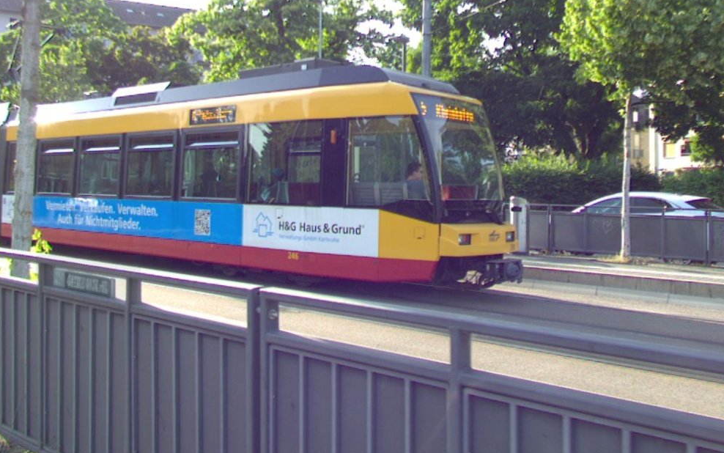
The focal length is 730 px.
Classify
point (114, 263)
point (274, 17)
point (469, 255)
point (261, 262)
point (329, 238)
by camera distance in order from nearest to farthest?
point (469, 255), point (329, 238), point (261, 262), point (114, 263), point (274, 17)

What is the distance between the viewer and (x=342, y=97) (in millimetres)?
10295

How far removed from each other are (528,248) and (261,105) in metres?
4.54

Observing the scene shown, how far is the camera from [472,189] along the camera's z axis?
1143 centimetres

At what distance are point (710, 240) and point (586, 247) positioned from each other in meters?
2.16

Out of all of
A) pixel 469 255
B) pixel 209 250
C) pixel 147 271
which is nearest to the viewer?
pixel 469 255

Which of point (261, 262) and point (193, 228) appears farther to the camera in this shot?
point (193, 228)

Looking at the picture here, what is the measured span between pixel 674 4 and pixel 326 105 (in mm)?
6453

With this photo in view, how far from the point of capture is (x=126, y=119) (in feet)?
45.3

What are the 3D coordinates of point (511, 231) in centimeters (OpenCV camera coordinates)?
(205, 5, 1014)

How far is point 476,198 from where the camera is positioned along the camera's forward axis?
1138cm

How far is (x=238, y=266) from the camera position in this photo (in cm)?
1170

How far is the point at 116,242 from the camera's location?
1391 centimetres

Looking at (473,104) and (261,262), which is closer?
(473,104)

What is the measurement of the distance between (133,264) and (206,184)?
3197 mm

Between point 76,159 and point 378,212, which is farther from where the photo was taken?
point 76,159

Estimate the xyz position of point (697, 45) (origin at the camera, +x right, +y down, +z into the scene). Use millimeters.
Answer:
(5705, -2995, 12413)

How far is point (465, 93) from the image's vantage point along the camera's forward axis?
35.7 feet

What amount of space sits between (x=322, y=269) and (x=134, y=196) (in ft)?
16.5

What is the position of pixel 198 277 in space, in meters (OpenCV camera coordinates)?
(-2.82, 0.84, 12.58)

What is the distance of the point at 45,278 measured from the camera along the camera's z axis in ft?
39.8

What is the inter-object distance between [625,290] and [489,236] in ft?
7.64

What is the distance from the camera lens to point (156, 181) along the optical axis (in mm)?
17143
